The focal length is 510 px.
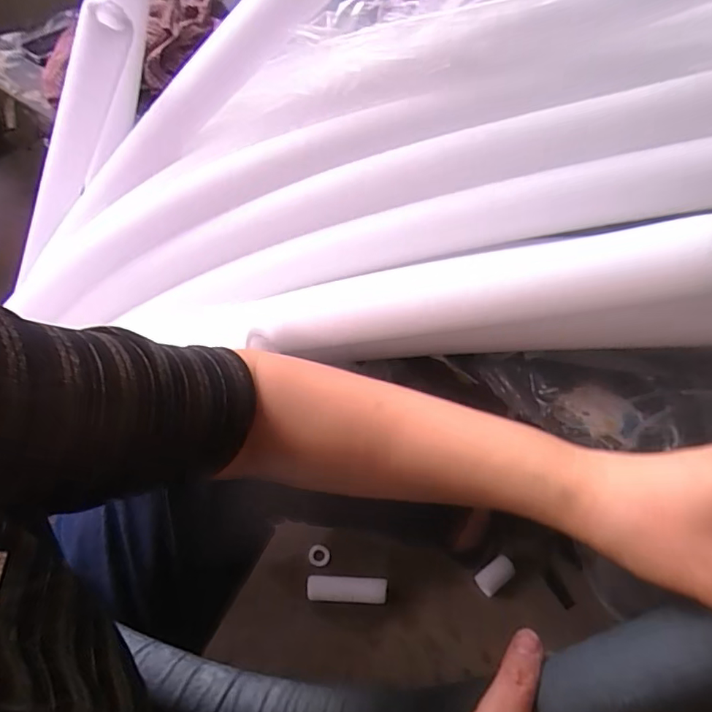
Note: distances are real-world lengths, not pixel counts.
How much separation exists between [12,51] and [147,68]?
0.33 m

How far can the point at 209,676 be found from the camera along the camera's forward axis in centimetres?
36.3

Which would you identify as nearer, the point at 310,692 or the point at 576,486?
the point at 576,486

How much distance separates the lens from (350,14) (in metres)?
0.45

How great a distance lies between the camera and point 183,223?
47.3 centimetres

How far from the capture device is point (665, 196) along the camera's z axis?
342mm

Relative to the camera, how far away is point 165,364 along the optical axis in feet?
0.90

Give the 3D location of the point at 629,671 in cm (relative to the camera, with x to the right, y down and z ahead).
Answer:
(13.1, 15.2, 23.8)

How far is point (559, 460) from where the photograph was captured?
0.802ft

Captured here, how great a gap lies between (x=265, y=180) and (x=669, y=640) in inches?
16.26

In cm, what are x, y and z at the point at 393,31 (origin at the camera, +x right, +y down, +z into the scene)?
(2.9, -25.0, 40.8)

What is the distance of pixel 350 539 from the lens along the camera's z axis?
3.398 ft

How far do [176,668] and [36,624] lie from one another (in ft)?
0.65

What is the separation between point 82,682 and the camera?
22.1cm

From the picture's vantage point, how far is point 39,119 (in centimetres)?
83.1

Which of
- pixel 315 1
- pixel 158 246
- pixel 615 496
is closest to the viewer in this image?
pixel 615 496

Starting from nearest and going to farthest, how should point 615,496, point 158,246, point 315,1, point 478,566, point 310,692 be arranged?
point 615,496
point 310,692
point 315,1
point 158,246
point 478,566

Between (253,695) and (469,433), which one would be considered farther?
(253,695)

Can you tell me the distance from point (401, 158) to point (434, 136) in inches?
1.15

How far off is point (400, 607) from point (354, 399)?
0.83m

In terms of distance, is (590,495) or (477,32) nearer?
(590,495)

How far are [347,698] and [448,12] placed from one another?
19.50 inches

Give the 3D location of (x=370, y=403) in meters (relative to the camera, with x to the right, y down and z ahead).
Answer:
(0.008, 0.028, 0.285)
